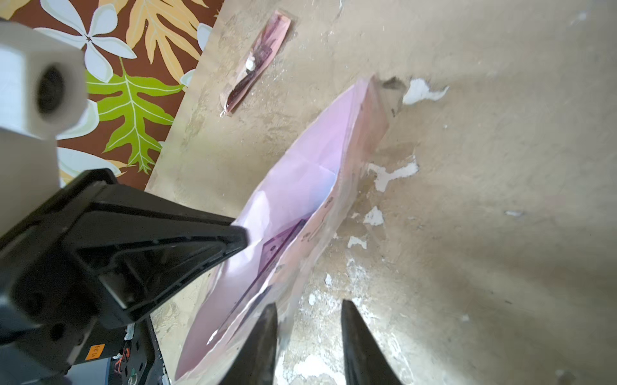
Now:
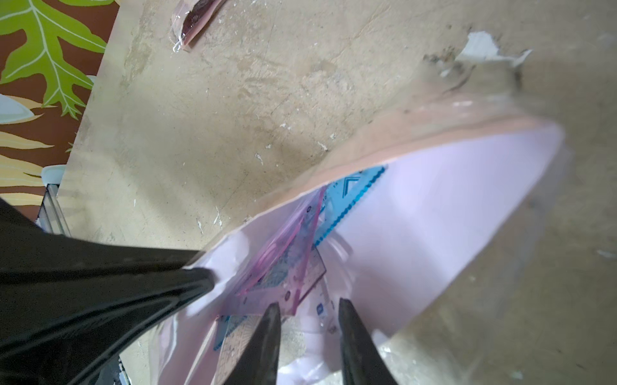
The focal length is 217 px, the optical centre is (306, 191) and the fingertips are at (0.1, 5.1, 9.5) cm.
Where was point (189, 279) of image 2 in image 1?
[234, 231]
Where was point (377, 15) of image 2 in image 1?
[353, 77]
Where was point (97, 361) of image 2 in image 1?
[173, 286]
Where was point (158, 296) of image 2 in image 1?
[216, 239]
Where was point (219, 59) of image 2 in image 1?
[251, 118]
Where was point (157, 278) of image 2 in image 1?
[217, 226]
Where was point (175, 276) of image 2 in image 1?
[226, 227]
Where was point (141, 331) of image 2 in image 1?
[200, 271]
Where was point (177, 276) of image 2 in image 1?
[227, 228]
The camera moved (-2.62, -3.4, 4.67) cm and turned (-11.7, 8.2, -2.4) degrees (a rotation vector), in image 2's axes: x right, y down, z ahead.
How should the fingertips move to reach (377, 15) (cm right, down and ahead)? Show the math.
Same point in image 1: (353, 77)
Lens distortion: small
Corrected for the turn = (353, 77) rotated by (11.7, -8.2, 2.4) degrees = (332, 18)
Parallax in x = 332 - 377 = -45 px
Pixels from centre = 332 - 306 = 26 px
Depth = (focal length * move right - pixels from centre * move ahead) / parallax = (217 * (-2.62) - 26 * 4.67) / (-45) = (-568.54 - 121.42) / (-45) = -689.96 / (-45) = 15.3 cm
Right of the camera ≈ 5.0 cm
Down from the camera ≈ -11.7 cm
Offset = (right, down, depth) - fingertips = (5.0, -11.7, 15.3) - (0.1, 5.1, 9.5) = (4.9, -16.8, 5.8) cm
Between the fingers? no
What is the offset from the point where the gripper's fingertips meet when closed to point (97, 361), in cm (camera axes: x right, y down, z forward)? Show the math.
Same point in image 1: (173, 286)
Lens distortion: small
Corrected for the turn = (173, 286) rotated by (11.7, -8.2, 2.4) degrees = (134, 237)
Parallax in y = 237 - 361 = -124 px
Pixels from centre = 237 - 191 = 46 px
Depth = (focal length * move down - pixels from centre * move ahead) / parallax = (217 * (-3.4) - 46 * 4.67) / (-124) = (-737.8 - 214.82) / (-124) = -952.62 / (-124) = 7.7 cm
Right of the camera ≈ -7.4 cm
Down from the camera ≈ 5.6 cm
Offset = (right, down, depth) - fingertips = (-7.4, 5.6, 7.7) - (0.1, 5.1, 9.5) = (-7.5, 0.5, -1.8) cm
Between the fingers? no
